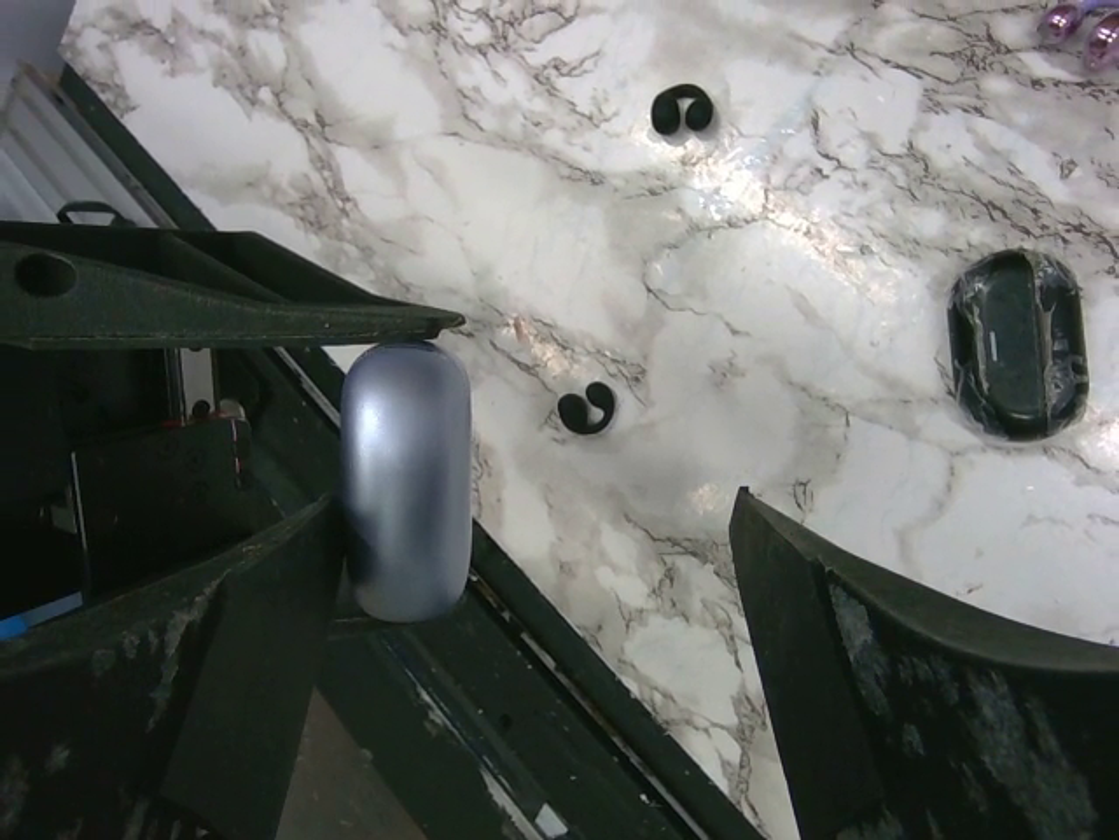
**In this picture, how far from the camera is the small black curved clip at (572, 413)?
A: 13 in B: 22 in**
A

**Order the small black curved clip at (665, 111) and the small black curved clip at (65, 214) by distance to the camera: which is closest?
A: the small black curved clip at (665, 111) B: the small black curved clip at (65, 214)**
A

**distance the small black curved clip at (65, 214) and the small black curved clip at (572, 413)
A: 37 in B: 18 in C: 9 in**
B

